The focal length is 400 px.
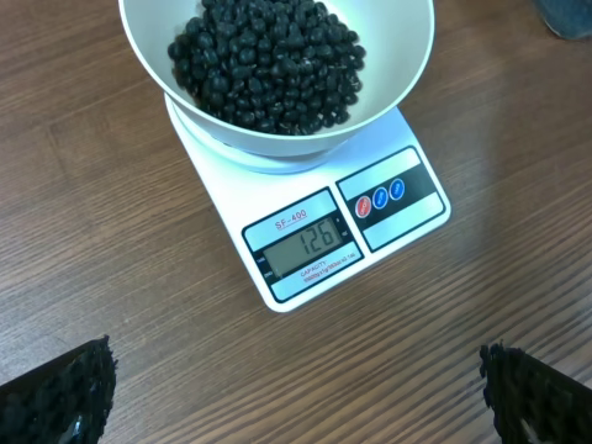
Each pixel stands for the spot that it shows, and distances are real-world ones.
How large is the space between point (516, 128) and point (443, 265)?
14.0cm

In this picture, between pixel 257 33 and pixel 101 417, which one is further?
pixel 257 33

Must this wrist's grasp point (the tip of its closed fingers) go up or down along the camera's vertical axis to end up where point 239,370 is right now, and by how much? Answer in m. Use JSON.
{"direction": "down", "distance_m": 0.064}

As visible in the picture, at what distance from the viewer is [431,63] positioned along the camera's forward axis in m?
0.336

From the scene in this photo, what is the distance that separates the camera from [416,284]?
11.48 inches

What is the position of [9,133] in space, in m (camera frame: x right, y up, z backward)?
(-0.199, 0.061, -0.283)

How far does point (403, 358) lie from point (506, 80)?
0.253m

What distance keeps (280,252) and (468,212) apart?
6.06 inches

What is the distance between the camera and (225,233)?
284mm

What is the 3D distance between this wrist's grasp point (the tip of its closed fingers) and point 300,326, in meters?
0.184

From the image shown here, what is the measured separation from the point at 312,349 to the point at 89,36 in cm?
28.4

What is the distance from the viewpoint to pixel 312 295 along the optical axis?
0.266 metres

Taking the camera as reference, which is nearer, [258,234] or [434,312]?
[258,234]

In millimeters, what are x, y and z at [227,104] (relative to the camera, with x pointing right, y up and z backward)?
(-43, 74, -253)

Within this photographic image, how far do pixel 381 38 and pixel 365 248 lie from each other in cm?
14.1

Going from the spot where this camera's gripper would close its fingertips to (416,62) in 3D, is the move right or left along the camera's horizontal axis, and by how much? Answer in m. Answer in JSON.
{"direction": "right", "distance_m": 0.064}

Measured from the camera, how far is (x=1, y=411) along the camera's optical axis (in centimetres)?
6.4

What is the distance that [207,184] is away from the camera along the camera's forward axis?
0.268 m

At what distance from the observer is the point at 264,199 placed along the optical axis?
269mm

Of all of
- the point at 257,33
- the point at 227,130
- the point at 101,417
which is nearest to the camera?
the point at 101,417

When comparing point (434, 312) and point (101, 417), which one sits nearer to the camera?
point (101, 417)

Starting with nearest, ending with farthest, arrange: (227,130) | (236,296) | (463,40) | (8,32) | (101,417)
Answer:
(101,417), (227,130), (236,296), (8,32), (463,40)

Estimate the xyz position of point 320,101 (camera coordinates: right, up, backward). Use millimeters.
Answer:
(16, 78, -258)

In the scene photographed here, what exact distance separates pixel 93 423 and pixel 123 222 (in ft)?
0.683

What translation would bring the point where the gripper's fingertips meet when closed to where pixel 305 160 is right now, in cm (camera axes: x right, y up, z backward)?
(0.4, 7.3, -16.4)

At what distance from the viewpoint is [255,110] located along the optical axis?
0.826 feet

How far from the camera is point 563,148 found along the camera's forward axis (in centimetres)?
33.3
